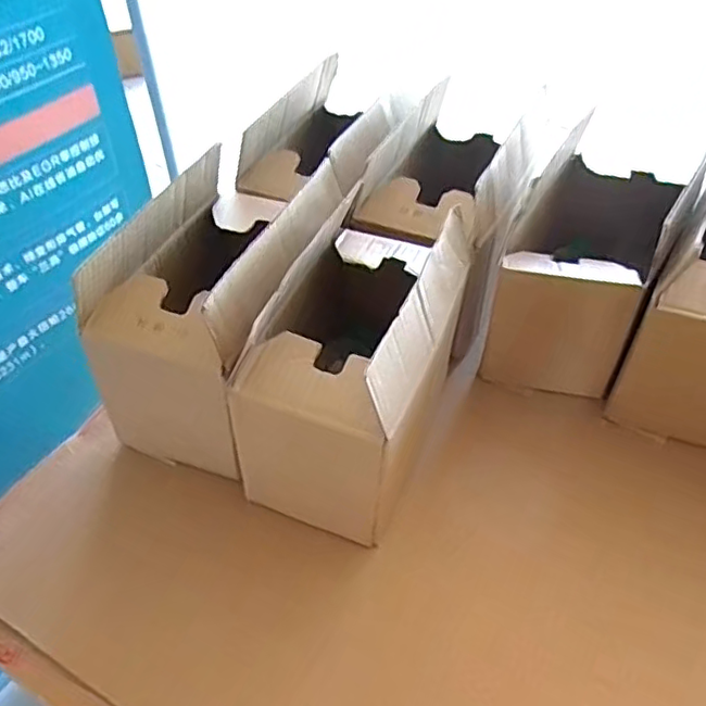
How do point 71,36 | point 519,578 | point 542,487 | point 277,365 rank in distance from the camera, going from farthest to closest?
point 71,36, point 542,487, point 519,578, point 277,365

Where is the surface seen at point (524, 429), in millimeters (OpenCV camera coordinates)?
(177, 79, 668)

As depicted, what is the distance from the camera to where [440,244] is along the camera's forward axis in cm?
52.8

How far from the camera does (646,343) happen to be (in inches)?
23.27

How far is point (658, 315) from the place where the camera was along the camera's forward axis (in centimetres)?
55.9

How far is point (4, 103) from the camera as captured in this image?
735mm

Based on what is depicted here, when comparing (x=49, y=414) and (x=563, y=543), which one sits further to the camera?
(x=49, y=414)

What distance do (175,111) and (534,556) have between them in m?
0.732

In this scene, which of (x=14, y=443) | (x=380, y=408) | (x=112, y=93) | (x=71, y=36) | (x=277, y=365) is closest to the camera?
(x=380, y=408)

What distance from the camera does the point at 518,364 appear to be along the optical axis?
26.53 inches

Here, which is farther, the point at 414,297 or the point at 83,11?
the point at 83,11

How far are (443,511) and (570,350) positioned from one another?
20.5 centimetres

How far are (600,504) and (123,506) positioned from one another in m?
0.443

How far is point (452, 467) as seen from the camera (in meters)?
0.633

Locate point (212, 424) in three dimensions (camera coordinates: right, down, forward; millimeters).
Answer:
(-130, 66, 599)

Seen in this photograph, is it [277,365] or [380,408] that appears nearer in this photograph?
[380,408]

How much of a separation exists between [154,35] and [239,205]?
1.138ft

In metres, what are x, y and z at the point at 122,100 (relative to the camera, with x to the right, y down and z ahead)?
(-0.306, -0.335, 0.859)

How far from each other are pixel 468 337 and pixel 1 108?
1.928 feet

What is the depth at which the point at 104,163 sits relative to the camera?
2.849ft

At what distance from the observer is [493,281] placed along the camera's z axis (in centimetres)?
68.5

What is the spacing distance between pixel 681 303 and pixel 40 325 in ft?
2.580

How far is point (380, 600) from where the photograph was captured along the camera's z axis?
550mm
